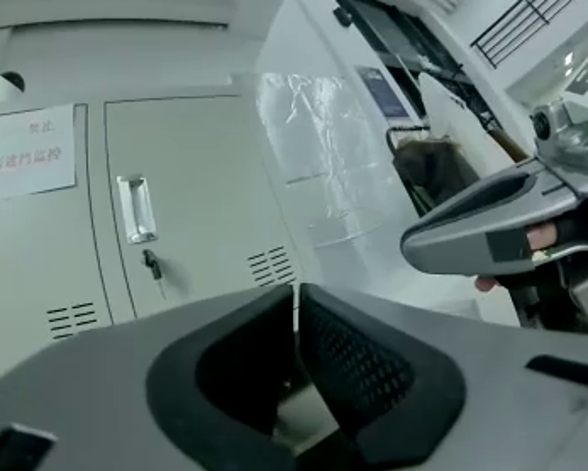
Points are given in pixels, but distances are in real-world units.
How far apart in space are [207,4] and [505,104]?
5413 millimetres

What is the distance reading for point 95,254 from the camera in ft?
1.050

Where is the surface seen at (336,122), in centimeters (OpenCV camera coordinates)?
(12.7, -32.7, 69.7)

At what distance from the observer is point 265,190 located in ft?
1.497

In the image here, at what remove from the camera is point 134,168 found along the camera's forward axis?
0.362 meters

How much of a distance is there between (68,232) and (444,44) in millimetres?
6207

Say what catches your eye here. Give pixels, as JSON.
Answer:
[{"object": "white paper notice", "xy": [12, 151]}]

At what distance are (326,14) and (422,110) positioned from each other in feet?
4.860

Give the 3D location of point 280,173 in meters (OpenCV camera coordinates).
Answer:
(-0.026, -0.116, 0.476)

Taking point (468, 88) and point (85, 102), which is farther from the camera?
point (468, 88)

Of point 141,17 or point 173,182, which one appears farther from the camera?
point 141,17

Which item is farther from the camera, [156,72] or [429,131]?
[429,131]

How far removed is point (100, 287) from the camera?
12.47 inches

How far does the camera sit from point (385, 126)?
1.442 meters

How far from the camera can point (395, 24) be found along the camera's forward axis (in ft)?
11.054

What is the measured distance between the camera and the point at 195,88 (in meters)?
0.439

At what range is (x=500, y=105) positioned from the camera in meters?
3.614

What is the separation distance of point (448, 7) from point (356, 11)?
389.7cm
